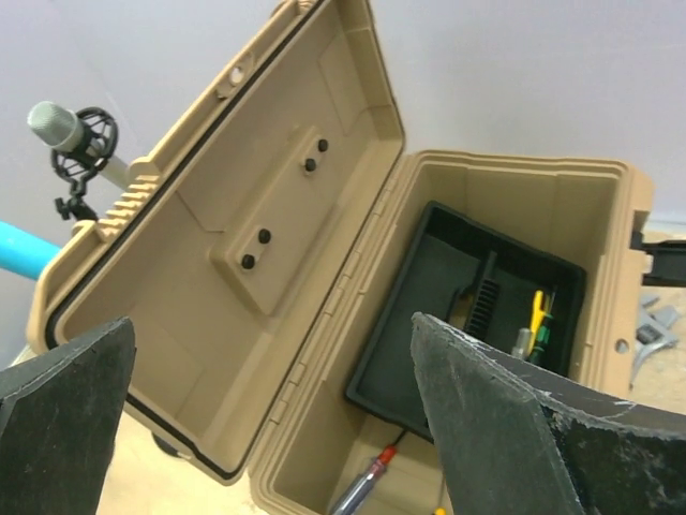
[INFO] the tan case at pixel x=251, y=335 left-right relation to gripper: left
[INFO] the tan case at pixel x=251, y=335 ahead of fingertips along the gripper's axis: 0.15 metres
